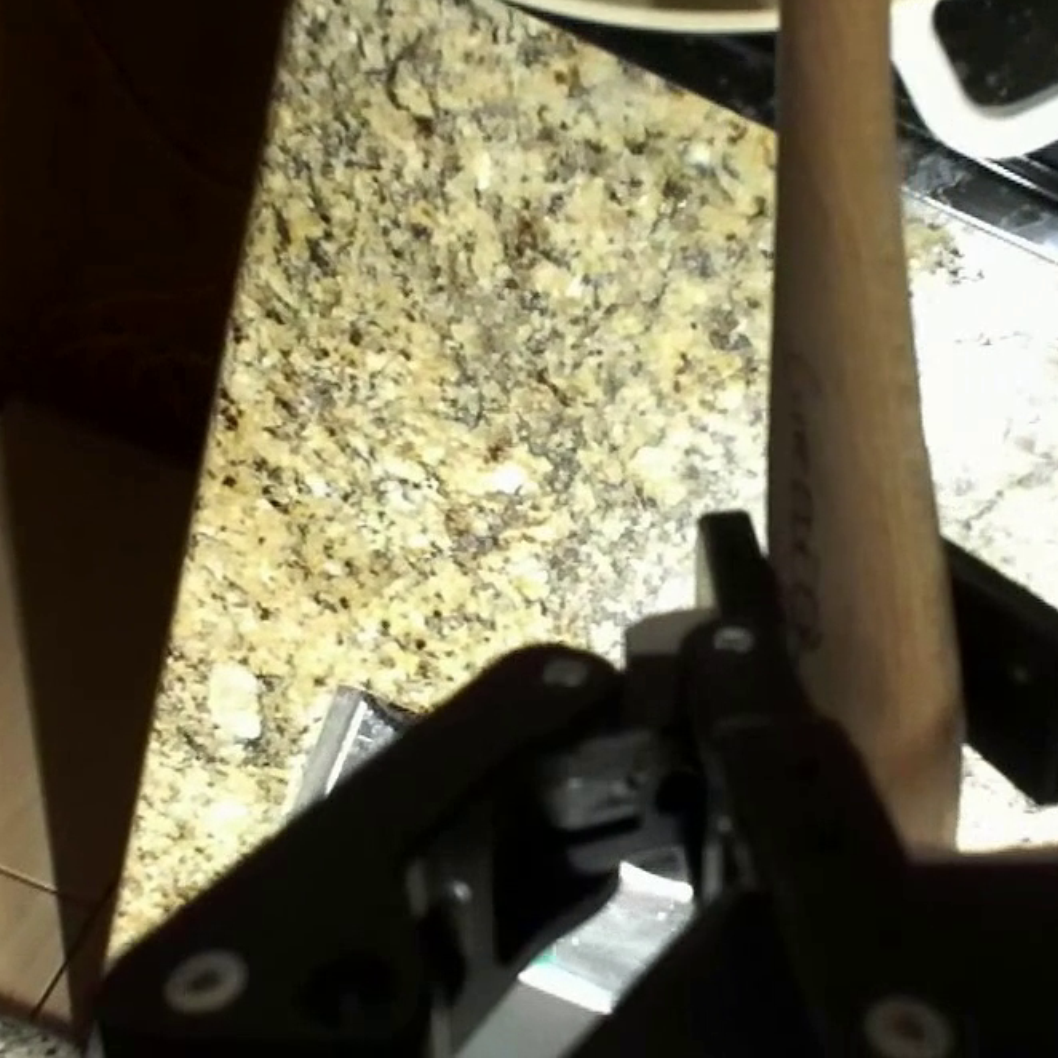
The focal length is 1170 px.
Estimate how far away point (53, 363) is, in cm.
165.0
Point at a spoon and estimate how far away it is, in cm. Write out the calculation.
Pixel: (843, 307)
Edge pixels: (773, 386), (918, 374)
Apparent size = √((918 − 773)² + (386 − 374)²) = 145 px
Real size ≈ 1.8 cm
Depth = focal length × real size / apparent size = 1170 × 1.8 / 145 = 14.5 cm
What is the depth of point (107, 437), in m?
1.65
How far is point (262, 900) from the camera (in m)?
0.09
